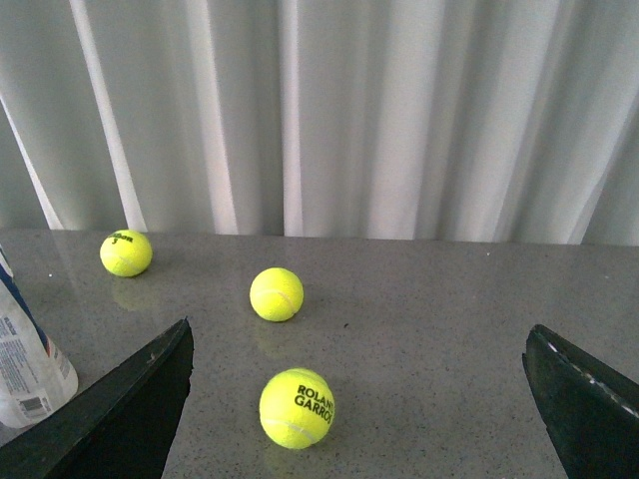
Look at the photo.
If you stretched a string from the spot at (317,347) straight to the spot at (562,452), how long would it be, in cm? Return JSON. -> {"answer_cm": 40.0}
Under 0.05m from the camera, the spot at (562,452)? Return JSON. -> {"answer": false}
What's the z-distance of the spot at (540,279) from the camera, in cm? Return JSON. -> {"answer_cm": 61.1}
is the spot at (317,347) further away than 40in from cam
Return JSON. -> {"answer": false}
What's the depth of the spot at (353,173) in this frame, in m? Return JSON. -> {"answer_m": 0.694}
